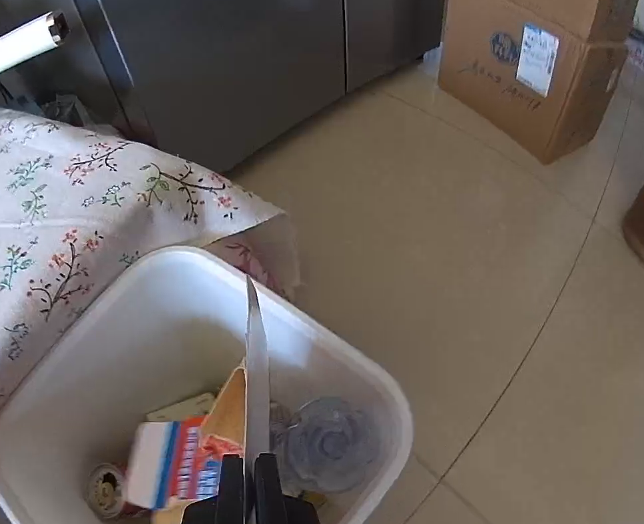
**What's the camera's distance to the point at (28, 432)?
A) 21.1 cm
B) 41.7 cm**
A)

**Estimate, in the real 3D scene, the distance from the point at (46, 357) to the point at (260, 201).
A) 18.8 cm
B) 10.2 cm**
A)

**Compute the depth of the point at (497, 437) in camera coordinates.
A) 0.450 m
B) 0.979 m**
A)

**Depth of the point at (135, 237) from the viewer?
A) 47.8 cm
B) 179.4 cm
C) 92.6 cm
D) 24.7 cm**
D)

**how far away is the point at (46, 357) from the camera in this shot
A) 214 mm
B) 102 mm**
A)

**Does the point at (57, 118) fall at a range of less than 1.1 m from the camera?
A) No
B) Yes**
B)

